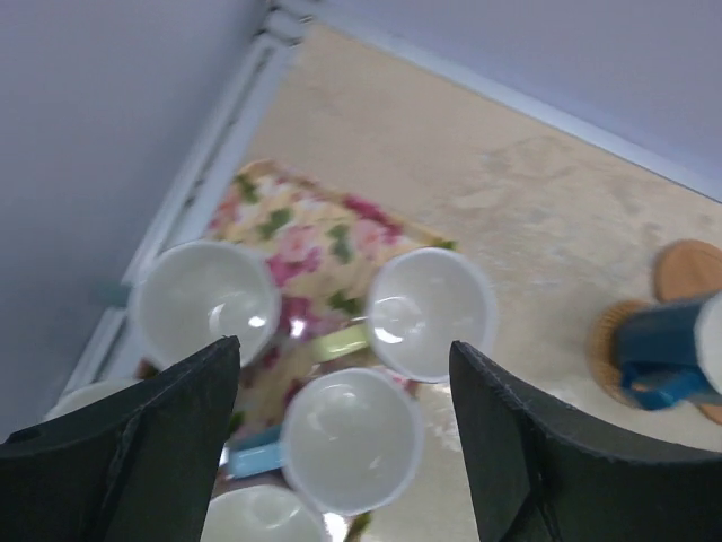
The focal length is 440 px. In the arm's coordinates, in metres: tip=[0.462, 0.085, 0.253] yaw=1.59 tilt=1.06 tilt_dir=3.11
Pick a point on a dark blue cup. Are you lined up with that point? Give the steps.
Dark blue cup: pixel (668, 344)
Spot straight below the gripper: (331, 357)
Error right in the picture ≈ 0.242 m
Error up in the picture ≈ 0.011 m
Picture right, in the arm's axes = (cos(yaw), sin(yaw)) = (cos(1.59), sin(1.59)) = (-0.019, 1.000)
Picture up, in the arm's axes = (-sin(yaw), cos(yaw)) = (-1.000, -0.019)
Move = error right × picture right + error up × picture up = 0.242 × (-0.019, 1.000) + 0.011 × (-1.000, -0.019) = (-0.016, 0.242) m
New position = tip + move = (0.462, 0.085) + (-0.016, 0.242) = (0.446, 0.327) m
Length of the move = √((-0.016)² + 0.242²) = 0.243 m
Lined up (within 0.02 m)? 0.243 ≥ 0.02, so no
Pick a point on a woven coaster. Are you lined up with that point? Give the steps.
Woven coaster: pixel (600, 350)
Spot straight below the gripper: (331, 357)
Error right in the picture ≈ 0.249 m
Error up in the picture ≈ 0.011 m
Picture right, in the arm's axes = (cos(yaw), sin(yaw)) = (cos(1.59), sin(1.59)) = (-0.019, 1.000)
Picture up, in the arm's axes = (-sin(yaw), cos(yaw)) = (-1.000, -0.019)
Move = error right × picture right + error up × picture up = 0.249 × (-0.019, 1.000) + 0.011 × (-1.000, -0.019) = (-0.016, 0.249) m
New position = tip + move = (0.462, 0.085) + (-0.016, 0.249) = (0.446, 0.334) m
Length of the move = √((-0.016)² + 0.249²) = 0.250 m
Lined up (within 0.02 m)? 0.250 ≥ 0.02, so no
